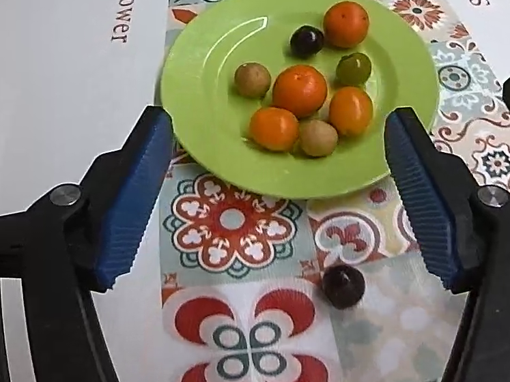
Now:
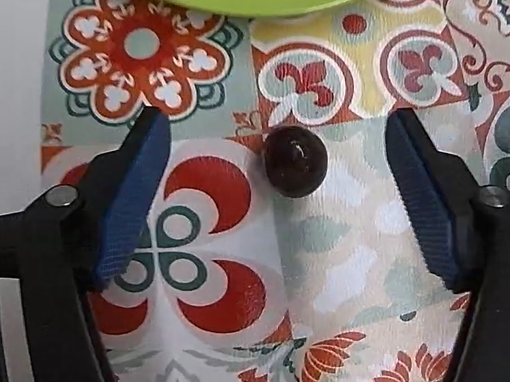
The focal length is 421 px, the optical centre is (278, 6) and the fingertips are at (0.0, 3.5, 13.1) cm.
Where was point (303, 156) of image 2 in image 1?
[349, 280]
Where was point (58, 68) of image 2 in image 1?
[171, 236]
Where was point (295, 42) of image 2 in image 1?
[338, 212]
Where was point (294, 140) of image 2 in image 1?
[342, 271]
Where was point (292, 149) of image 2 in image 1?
[341, 277]
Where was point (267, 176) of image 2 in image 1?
[325, 297]
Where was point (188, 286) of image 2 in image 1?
[272, 373]
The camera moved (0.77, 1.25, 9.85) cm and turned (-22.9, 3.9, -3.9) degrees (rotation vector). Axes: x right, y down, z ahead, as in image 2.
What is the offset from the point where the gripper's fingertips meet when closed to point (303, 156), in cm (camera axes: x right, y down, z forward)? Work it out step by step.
In image 1: (349, 280)
Lens distortion: too large to triangulate
Depth by eye ≈ 14.7 cm
Right of the camera ≈ 0.9 cm
Down from the camera ≈ 5.5 cm
From the fingertips = (right, down, depth) - fingertips = (0.9, 5.5, 14.7) - (0.0, 3.5, 13.1) = (0.9, 2.0, 1.6) cm
Would the fingertips close on that exact spot? no
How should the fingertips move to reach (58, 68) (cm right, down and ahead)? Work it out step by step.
In image 1: (171, 236)
Lens distortion: large, but it mostly cancels out here
Corrected for the turn = (171, 236) rotated by (22.9, -3.9, 3.9) degrees = (146, 43)
Disparity in x = 146 - 58 = 88 px
Pixels from centre = 146 - 278 = -132 px
Depth = (focal length · move right - pixels from centre · move ahead) / disparity = (421 · 0.77 - (-132) · 9.85) / 88 = (324.17 - (-1300.2)) / 88 = 1624.37 / 88 = 18.5 cm
Right of the camera ≈ -10.8 cm
Down from the camera ≈ 3.0 cm
From the fingertips = (right, down, depth) - fingertips = (-10.8, 3.0, 18.5) - (0.0, 3.5, 13.1) = (-10.8, -0.5, 5.4) cm
Would the fingertips close on that exact spot? no
